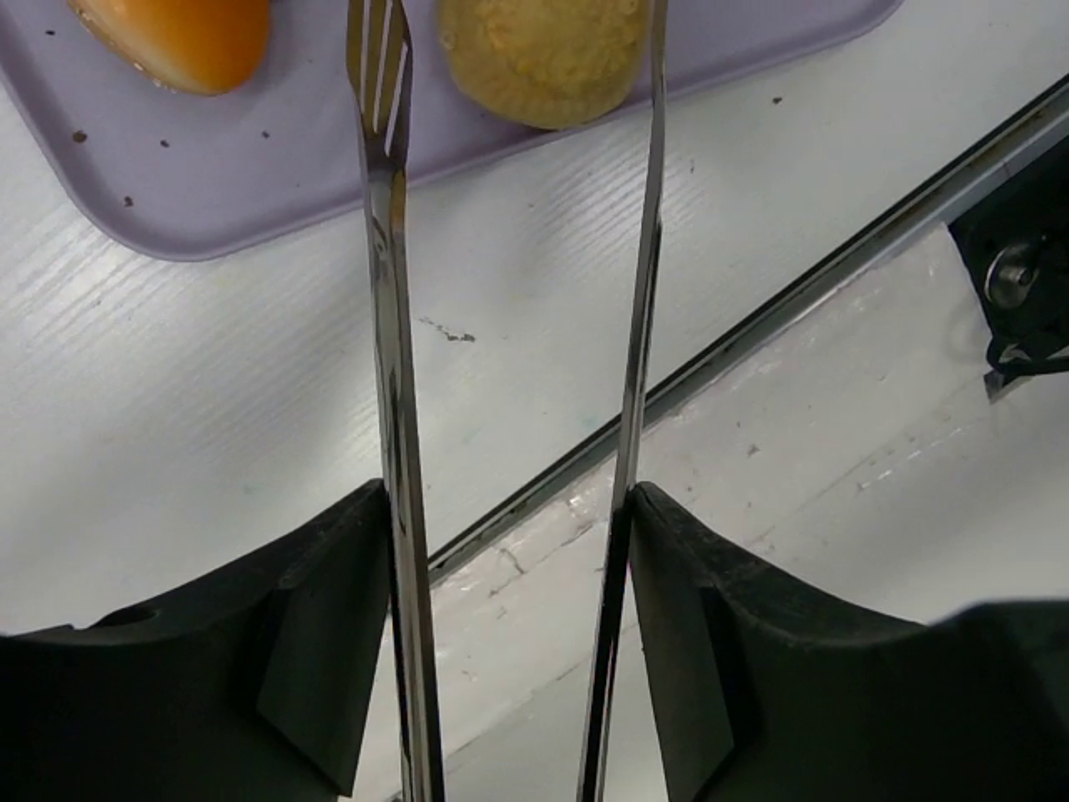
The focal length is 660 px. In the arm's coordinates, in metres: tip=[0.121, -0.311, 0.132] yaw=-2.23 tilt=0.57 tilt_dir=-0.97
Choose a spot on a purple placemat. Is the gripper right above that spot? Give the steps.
Purple placemat: at (191, 179)
Going straight down, the gripper lands at: (465, 349)
Gap right in the picture: about -0.090 m
Gap up in the picture: about 0.066 m
Picture right, in the arm's axes = (cos(yaw), sin(yaw)) = (cos(-2.23), sin(-2.23)) = (-0.612, -0.790)
Picture up, in the arm's axes = (-sin(yaw), cos(yaw)) = (0.790, -0.612)
Move = gap right * picture right + gap up * picture up = -0.090 * (-0.612, -0.790) + 0.066 * (0.790, -0.612) = (0.107, 0.031) m
New position = tip + move = (0.121, -0.311) + (0.107, 0.031) = (0.228, -0.280) m
Length of the move = sqrt(0.107^2 + 0.031^2) = 0.111 m
Lined up (within 0.02 m)? 0.111 >= 0.02, so no
